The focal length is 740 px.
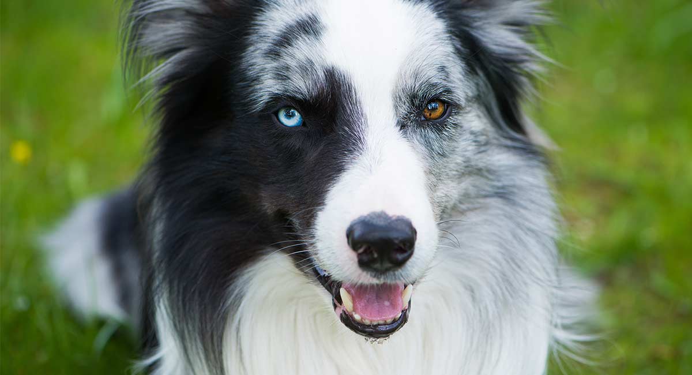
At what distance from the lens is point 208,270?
2.93 metres

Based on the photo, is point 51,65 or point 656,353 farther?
point 51,65

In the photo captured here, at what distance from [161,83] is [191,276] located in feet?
2.59

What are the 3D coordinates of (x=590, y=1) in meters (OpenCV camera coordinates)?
(2.42, -1.84, 7.32)

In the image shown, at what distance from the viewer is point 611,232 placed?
483cm

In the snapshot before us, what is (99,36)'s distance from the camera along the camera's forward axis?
6.87m

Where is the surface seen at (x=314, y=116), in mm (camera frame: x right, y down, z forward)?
(-115, -258, 2705)

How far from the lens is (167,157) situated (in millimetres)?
3021

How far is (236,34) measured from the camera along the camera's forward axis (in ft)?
9.52

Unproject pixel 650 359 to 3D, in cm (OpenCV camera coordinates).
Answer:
(161, 91, 392)

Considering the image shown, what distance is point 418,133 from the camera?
2.72 meters

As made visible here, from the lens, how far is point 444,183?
2.79m

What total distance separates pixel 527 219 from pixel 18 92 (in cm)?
458

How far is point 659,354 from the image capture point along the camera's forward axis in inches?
155

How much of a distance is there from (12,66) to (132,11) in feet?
12.4

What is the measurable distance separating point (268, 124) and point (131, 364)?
1.65m

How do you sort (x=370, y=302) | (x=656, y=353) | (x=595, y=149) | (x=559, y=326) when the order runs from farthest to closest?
(x=595, y=149) → (x=656, y=353) → (x=559, y=326) → (x=370, y=302)

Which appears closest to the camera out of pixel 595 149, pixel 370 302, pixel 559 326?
pixel 370 302

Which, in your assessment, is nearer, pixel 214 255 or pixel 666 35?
pixel 214 255

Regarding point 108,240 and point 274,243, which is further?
point 108,240

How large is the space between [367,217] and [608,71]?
5161 mm

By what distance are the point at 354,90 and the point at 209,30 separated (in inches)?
29.0

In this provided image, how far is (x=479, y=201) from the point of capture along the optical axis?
297 centimetres
